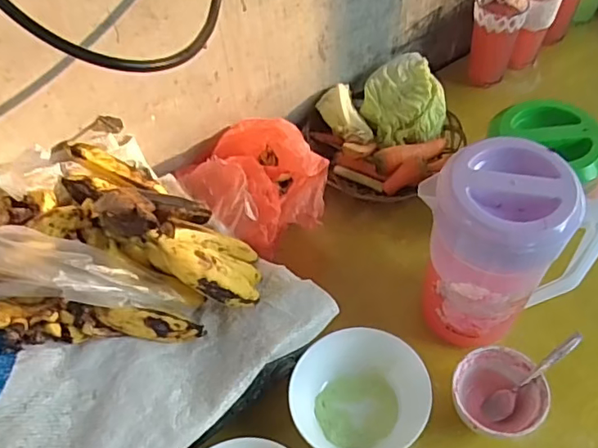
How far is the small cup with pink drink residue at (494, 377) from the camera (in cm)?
58.5
